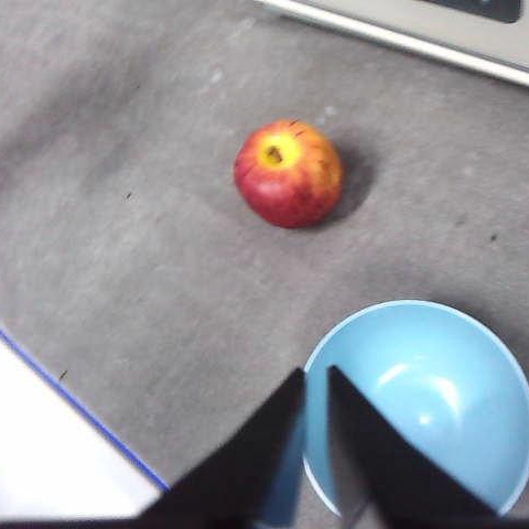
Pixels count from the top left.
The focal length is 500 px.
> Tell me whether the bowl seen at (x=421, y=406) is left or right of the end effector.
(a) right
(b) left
(a) right
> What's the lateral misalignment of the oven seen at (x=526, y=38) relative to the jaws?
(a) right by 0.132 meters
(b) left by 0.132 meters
(a) right by 0.132 meters
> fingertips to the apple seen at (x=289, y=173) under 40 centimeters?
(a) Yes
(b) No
(a) Yes
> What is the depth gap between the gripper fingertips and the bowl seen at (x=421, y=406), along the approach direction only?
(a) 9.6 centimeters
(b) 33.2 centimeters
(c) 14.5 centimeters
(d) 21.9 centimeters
(c) 14.5 centimeters
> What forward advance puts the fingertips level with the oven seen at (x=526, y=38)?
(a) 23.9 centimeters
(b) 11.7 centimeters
(a) 23.9 centimeters
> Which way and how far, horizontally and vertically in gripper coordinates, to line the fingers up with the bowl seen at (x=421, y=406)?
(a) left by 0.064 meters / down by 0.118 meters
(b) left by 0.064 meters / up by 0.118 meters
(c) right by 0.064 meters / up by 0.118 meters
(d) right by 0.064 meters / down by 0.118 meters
(d) right by 0.064 meters / down by 0.118 meters
